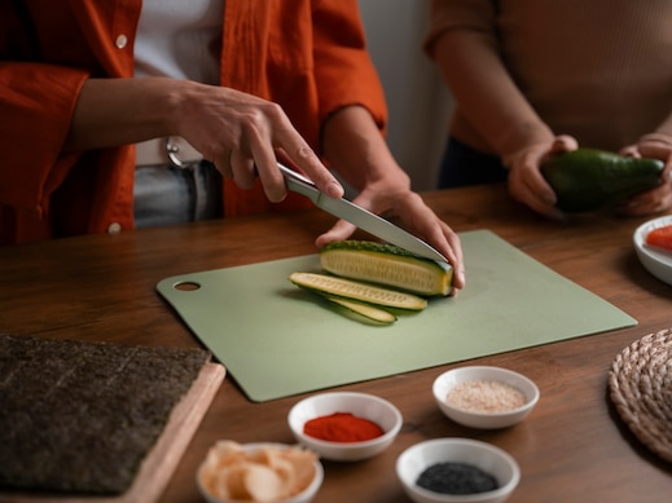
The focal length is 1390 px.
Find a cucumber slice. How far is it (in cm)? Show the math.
Pixel: (358, 291)
Edges: (290, 277), (426, 305)
Size in the image = √((426 − 290)² + (305 − 277)²) = 139 px
Physical size ≈ 12.4 cm
Depth = focal length × physical size ÷ size in the image = 1390 × 12.4 ÷ 139 = 124.0 cm
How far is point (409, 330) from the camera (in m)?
1.19
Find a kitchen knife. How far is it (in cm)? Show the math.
Pixel: (359, 216)
Edges: (279, 168), (447, 261)
Size in the image = √((447 − 279)² + (261 − 168)²) = 192 px
Physical size ≈ 17.5 cm
Depth = focal length × physical size ÷ size in the image = 1390 × 17.5 ÷ 192 = 126.7 cm
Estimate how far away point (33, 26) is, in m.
1.38
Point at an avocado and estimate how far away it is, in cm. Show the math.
Pixel: (598, 177)
Edges: (547, 181), (660, 173)
Size in the image = √((660 − 547)² + (181 − 173)²) = 113 px
Physical size ≈ 12.0 cm
Depth = focal length × physical size ÷ size in the image = 1390 × 12.0 ÷ 113 = 147.6 cm
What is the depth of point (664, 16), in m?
1.68
